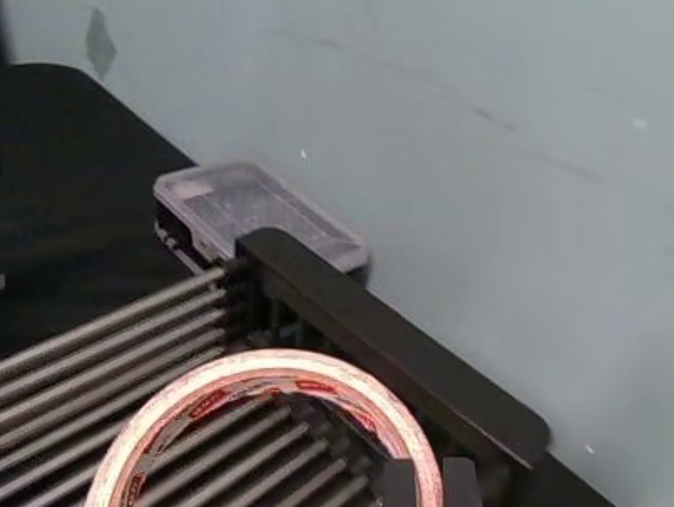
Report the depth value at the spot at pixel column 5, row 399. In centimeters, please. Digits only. 33.0
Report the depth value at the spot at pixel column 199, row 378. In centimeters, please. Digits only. 18.7
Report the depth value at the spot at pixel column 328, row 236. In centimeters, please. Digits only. 48.6
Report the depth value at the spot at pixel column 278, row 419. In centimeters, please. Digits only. 39.0
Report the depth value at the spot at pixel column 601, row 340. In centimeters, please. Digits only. 36.2
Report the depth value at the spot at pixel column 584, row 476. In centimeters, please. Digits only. 39.8
